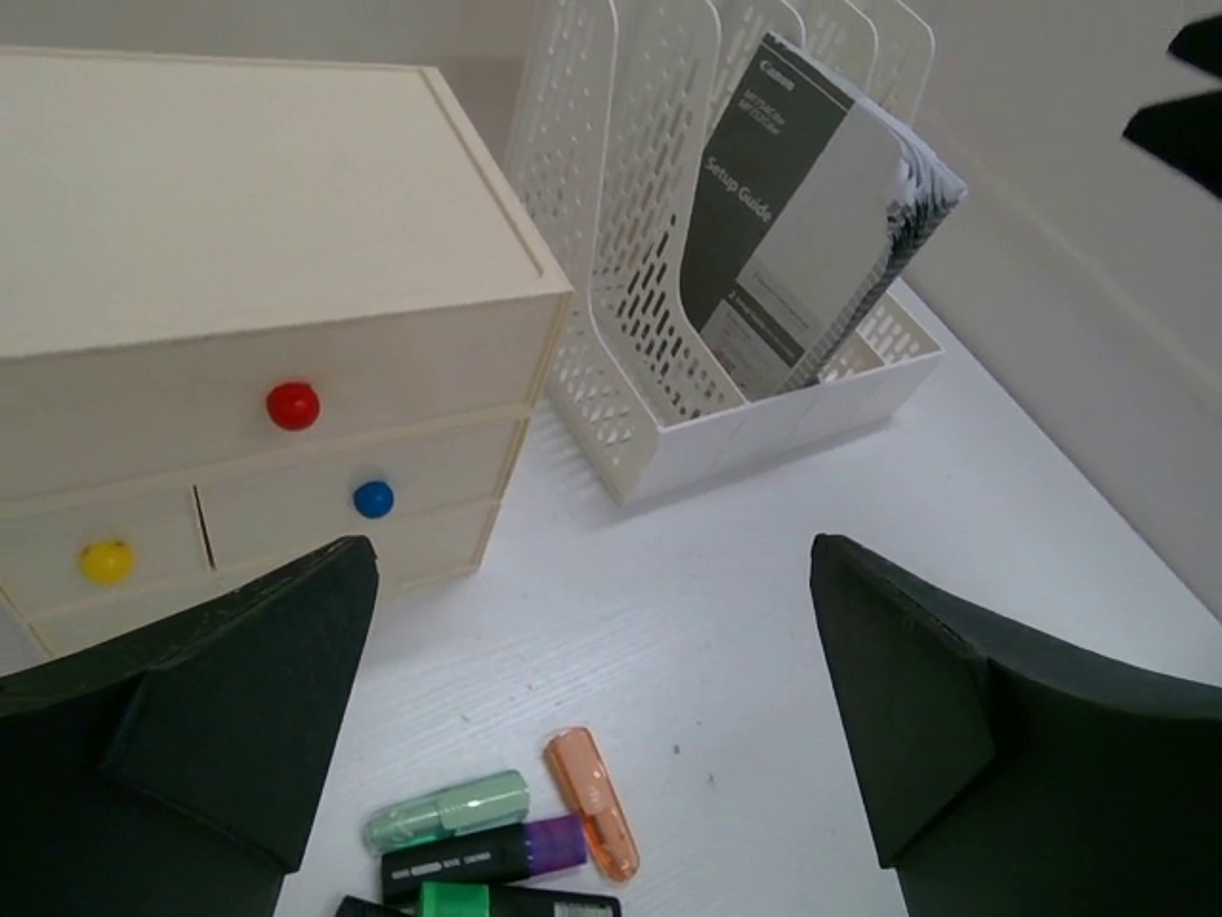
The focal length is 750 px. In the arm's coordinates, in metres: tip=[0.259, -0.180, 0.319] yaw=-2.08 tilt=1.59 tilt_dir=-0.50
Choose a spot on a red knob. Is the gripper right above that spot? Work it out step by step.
Red knob: at (294, 405)
Spot straight below the gripper: (416, 872)
Gap right in the picture ≈ -0.086 m
Gap up in the picture ≈ 0.115 m
Picture right, in the arm's axes = (cos(yaw), sin(yaw)) = (cos(-2.08), sin(-2.08)) = (-0.487, -0.873)
Picture up, in the arm's axes = (-sin(yaw), cos(yaw)) = (0.873, -0.487)
Move = gap right · picture right + gap up · picture up = -0.086 · (-0.487, -0.873) + 0.115 · (0.873, -0.487) = (0.142, 0.019) m
Goal = tip + move = (0.259, -0.180) + (0.142, 0.019) = (0.401, -0.161) m
Length of the move = √(0.142² + 0.019²) = 0.143 m
Lined up (within 0.02 m)? 0.143 ≥ 0.02, so no
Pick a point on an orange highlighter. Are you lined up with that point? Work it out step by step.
Orange highlighter: at (575, 759)
Spot straight below the gripper: (416, 872)
Gap right in the picture ≈ 0.080 m
Gap up in the picture ≈ 0.064 m
Picture right, in the arm's axes = (cos(yaw), sin(yaw)) = (cos(-2.08), sin(-2.08)) = (-0.487, -0.873)
Picture up, in the arm's axes = (-sin(yaw), cos(yaw)) = (0.873, -0.487)
Move = gap right · picture right + gap up · picture up = 0.080 · (-0.487, -0.873) + 0.064 · (0.873, -0.487) = (0.017, -0.101) m
Goal = tip + move = (0.259, -0.180) + (0.017, -0.101) = (0.276, -0.281) m
Length of the move = √(0.017² + (-0.101)²) = 0.102 m
Lined up (within 0.02 m)? 0.102 ≥ 0.02, so no
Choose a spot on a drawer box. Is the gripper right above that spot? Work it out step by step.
Drawer box: at (298, 505)
Spot straight below the gripper: (416, 872)
Gap right in the picture ≈ -0.087 m
Gap up in the picture ≈ 0.125 m
Picture right, in the arm's axes = (cos(yaw), sin(yaw)) = (cos(-2.08), sin(-2.08)) = (-0.487, -0.873)
Picture up, in the arm's axes = (-sin(yaw), cos(yaw)) = (0.873, -0.487)
Move = gap right · picture right + gap up · picture up = -0.087 · (-0.487, -0.873) + 0.125 · (0.873, -0.487) = (0.151, 0.015) m
Goal = tip + move = (0.259, -0.180) + (0.151, 0.015) = (0.410, -0.165) m
Length of the move = √(0.151² + 0.015²) = 0.152 m
Lined up (within 0.02 m)? 0.152 ≥ 0.02, so no
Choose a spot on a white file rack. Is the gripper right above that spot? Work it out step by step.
White file rack: at (680, 430)
Spot straight below the gripper: (416, 872)
Gap right in the picture ≈ 0.123 m
Gap up in the picture ≈ 0.262 m
Picture right, in the arm's axes = (cos(yaw), sin(yaw)) = (cos(-2.08), sin(-2.08)) = (-0.487, -0.873)
Picture up, in the arm's axes = (-sin(yaw), cos(yaw)) = (0.873, -0.487)
Move = gap right · picture right + gap up · picture up = 0.123 · (-0.487, -0.873) + 0.262 · (0.873, -0.487) = (0.169, -0.235) m
Goal = tip + move = (0.259, -0.180) + (0.169, -0.235) = (0.428, -0.415) m
Length of the move = √(0.169² + (-0.235)²) = 0.289 m
Lined up (within 0.02 m)? 0.289 ≥ 0.02, so no
